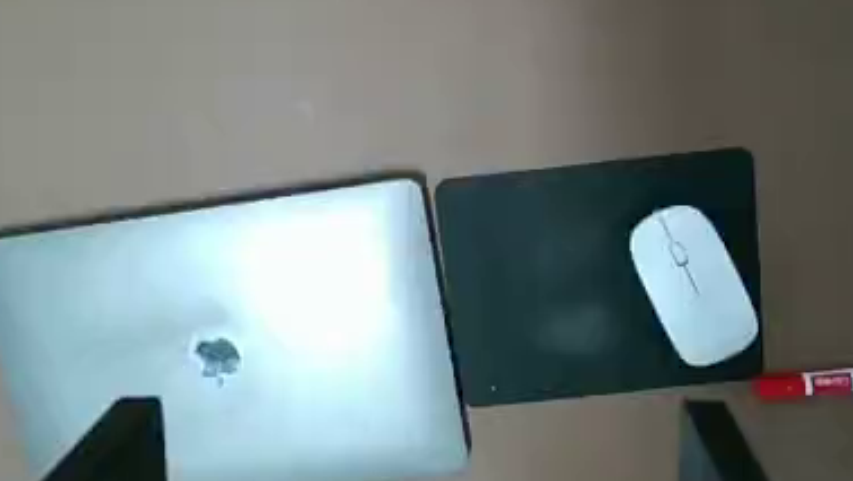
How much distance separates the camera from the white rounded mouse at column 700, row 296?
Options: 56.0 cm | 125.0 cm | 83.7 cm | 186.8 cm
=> 56.0 cm
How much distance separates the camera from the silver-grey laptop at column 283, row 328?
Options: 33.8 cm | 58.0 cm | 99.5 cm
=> 58.0 cm
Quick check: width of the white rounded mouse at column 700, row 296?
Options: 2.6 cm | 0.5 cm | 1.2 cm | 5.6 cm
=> 5.6 cm
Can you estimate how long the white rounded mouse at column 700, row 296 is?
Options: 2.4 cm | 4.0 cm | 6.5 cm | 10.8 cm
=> 10.8 cm
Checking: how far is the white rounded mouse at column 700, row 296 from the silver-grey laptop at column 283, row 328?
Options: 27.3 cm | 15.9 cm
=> 27.3 cm
